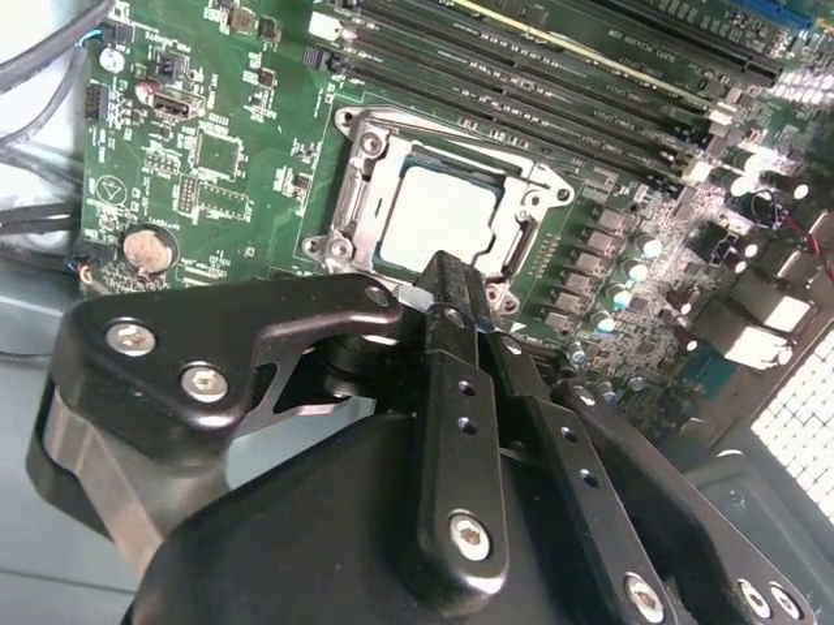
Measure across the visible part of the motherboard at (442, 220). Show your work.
Real size ~ 31.5 cm
Endpoints: (82, 220), (825, 220)
Size in the image = 825 - 82 = 743 px
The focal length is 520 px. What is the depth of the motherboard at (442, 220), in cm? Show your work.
Distance from the camera = focal length * real size / size in the image = 520 * 31.5 / 743 = 22.0 cm
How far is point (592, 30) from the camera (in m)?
0.190
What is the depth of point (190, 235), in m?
0.226
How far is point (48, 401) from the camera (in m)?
0.073
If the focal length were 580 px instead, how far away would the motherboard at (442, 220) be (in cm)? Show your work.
Distance from the camera = focal length * real size / size in the image = 580 * 31.5 / 743 = 24.6 cm
